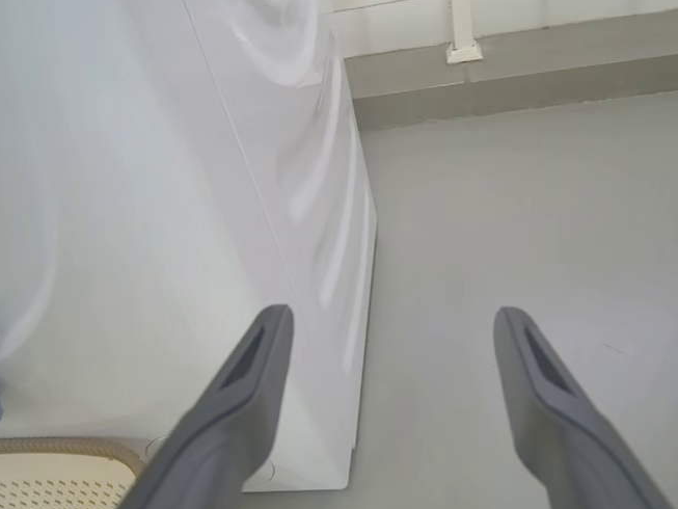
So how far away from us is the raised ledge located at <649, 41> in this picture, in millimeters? Its depth is about 823 mm.
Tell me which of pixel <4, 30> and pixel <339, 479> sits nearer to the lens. Pixel <4, 30> is closest.
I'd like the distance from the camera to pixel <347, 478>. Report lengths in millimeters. Somewhere near 447 mm.
